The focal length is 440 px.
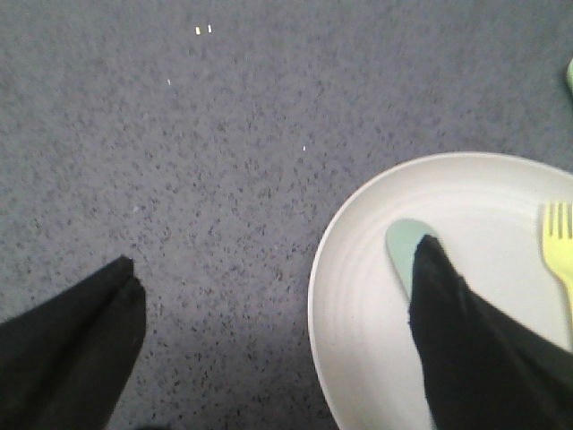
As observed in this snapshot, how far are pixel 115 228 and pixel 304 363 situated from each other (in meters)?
0.150

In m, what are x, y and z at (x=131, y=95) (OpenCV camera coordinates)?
(-0.129, -0.082, 0.365)

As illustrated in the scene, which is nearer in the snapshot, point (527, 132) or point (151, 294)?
point (151, 294)

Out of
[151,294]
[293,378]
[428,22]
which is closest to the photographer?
[293,378]

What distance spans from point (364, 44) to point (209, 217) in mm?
226

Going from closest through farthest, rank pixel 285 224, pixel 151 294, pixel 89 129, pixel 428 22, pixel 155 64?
pixel 151 294, pixel 285 224, pixel 89 129, pixel 155 64, pixel 428 22

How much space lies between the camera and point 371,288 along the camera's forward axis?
270 millimetres

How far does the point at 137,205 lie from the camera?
303 millimetres

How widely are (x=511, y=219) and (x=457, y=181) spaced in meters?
0.043

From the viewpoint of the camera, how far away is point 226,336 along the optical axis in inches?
10.01

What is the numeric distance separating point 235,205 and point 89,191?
0.341 ft

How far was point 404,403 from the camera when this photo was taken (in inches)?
9.27

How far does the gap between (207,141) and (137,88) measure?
8.7 cm

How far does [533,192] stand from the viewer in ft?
0.972

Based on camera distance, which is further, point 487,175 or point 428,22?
point 428,22

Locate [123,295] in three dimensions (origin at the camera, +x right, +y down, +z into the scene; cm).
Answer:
(-3.5, 2.1, 9.4)

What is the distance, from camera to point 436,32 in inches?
16.48

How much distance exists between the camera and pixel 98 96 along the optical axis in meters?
0.363

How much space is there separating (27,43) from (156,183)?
8.34 inches

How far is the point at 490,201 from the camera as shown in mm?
300

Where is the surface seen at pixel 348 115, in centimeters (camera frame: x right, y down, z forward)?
(5.0, -6.5, 35.5)

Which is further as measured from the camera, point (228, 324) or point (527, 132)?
point (527, 132)

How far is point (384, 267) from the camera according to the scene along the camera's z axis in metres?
0.279
